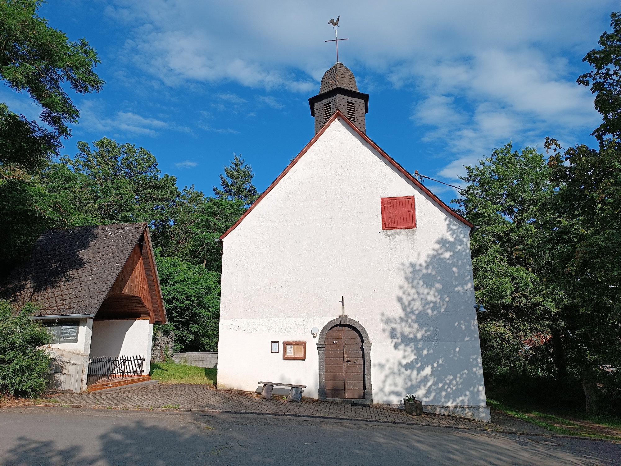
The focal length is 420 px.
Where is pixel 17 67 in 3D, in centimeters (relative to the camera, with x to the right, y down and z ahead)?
(-746, -421, 1064)

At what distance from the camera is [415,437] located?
8781 millimetres

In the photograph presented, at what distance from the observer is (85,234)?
52.2ft

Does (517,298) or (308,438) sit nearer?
(308,438)

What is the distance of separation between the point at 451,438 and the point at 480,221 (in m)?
13.4

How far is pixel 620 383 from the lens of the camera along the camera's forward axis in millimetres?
16609

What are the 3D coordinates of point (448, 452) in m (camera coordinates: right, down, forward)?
(2.47, 3.95, 7.52)

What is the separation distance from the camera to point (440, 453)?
7383mm

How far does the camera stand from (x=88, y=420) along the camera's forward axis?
8.38 metres

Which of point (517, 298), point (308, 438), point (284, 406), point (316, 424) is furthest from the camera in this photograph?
point (517, 298)

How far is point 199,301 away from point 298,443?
19.5 m

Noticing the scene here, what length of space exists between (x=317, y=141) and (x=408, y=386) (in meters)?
8.72

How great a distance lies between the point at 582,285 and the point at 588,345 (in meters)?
7.98

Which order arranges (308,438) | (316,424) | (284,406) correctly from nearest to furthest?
(308,438) < (316,424) < (284,406)

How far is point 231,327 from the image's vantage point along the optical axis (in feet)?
46.1

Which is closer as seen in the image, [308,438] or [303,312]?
[308,438]

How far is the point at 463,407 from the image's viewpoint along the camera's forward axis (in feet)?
40.0

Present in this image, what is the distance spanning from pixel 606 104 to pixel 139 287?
15.8m

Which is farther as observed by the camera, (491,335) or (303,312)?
(491,335)

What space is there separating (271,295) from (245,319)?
1195 mm

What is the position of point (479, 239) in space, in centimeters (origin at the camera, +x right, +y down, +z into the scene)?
(761, 31, 1880)

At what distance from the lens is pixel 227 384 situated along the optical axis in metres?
13.8

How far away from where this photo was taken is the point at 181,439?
7.17m
